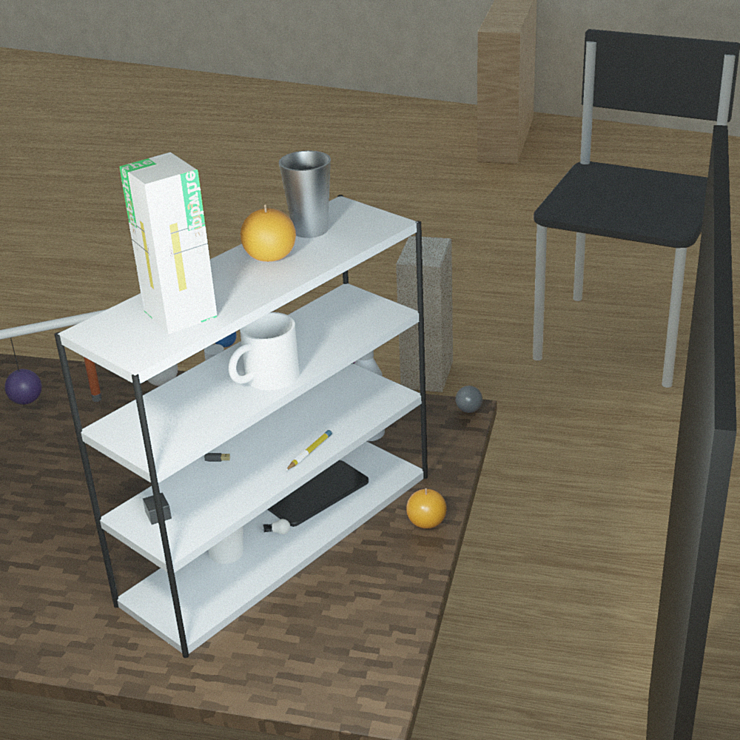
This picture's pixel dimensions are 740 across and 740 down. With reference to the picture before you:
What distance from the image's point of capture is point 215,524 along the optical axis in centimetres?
158.0

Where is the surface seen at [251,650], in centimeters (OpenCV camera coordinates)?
(-15.9, 37.8, 160.0)

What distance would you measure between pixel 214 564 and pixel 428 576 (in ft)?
1.021

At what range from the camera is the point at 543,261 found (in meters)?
3.288

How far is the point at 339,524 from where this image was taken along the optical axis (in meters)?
1.793

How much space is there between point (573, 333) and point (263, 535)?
1.991m

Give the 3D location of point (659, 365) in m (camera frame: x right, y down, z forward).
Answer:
(0.831, -0.014, 3.409)

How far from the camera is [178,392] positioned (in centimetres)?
158.9

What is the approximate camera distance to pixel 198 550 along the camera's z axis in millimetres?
1544

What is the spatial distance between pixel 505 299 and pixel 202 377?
2.266 m

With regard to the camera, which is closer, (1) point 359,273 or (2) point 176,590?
(2) point 176,590

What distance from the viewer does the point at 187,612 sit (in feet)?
5.409

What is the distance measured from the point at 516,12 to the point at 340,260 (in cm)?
333.8

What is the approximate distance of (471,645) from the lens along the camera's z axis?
2521 mm

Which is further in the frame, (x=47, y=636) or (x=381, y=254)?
(x=381, y=254)

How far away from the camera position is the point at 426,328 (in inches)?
127.46

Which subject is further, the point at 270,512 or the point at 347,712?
the point at 270,512
